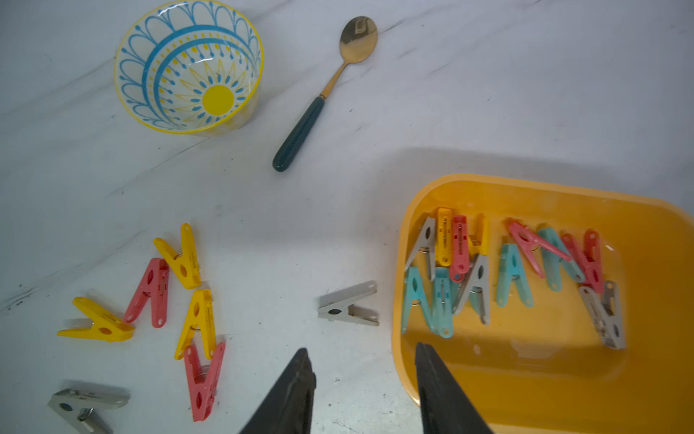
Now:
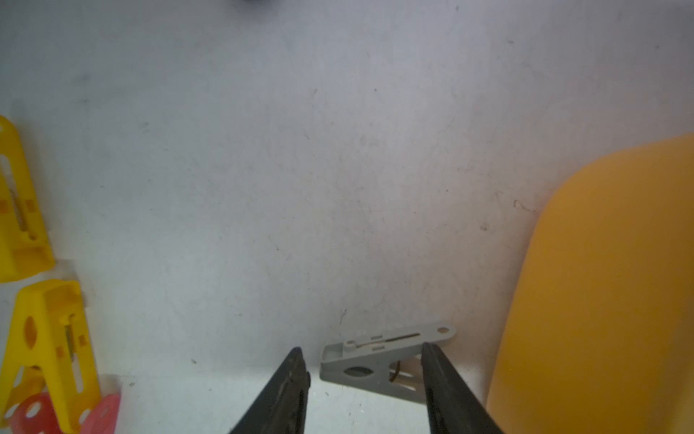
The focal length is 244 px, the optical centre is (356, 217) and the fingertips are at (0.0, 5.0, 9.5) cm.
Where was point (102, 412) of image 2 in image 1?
[219, 349]
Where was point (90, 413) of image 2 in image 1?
[215, 349]
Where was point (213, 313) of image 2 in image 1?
[268, 297]
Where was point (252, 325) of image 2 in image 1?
[286, 300]
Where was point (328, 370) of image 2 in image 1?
[321, 313]
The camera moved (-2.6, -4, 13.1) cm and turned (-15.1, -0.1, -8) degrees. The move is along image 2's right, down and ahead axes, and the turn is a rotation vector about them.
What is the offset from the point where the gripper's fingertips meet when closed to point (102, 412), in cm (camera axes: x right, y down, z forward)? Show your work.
In image 1: (219, 349)
Lens distortion: small
With the camera's turn undone = (219, 349) rotated by (15.1, 0.1, 8) degrees = (220, 257)
Disparity in y = 257 - 412 = -155 px
Pixels from centre = 257 - 217 = 40 px
Depth = (focal length * move down - pixels from centre * move ahead) / disparity = (244 * (-4) - 40 * 13.1) / (-155) = (-976 - 524) / (-155) = -1500 / (-155) = 9.7 cm
Right of the camera: about -10.2 cm
Down from the camera: about 7.2 cm
Offset = (right, down, depth) - fingertips = (-10.2, 7.2, 9.7) - (0.0, 5.0, 9.5) = (-10.2, 2.2, 0.2) cm
Would closing now pinch that exact spot? no
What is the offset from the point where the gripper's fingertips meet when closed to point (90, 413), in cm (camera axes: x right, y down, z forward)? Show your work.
In image 1: (215, 349)
Lens distortion: small
With the camera's turn undone = (215, 349) rotated by (15.1, 0.1, 8) degrees = (217, 257)
Disparity in y = 257 - 413 = -156 px
Pixels from centre = 257 - 217 = 40 px
Depth = (focal length * move down - pixels from centre * move ahead) / disparity = (244 * (-4) - 40 * 13.1) / (-156) = (-976 - 524) / (-156) = -1500 / (-156) = 9.6 cm
Right of the camera: about -10.6 cm
Down from the camera: about 7.3 cm
Offset = (right, down, depth) - fingertips = (-10.6, 7.3, 9.6) - (0.0, 5.0, 9.5) = (-10.6, 2.3, 0.1) cm
Would closing now pinch that exact spot? no
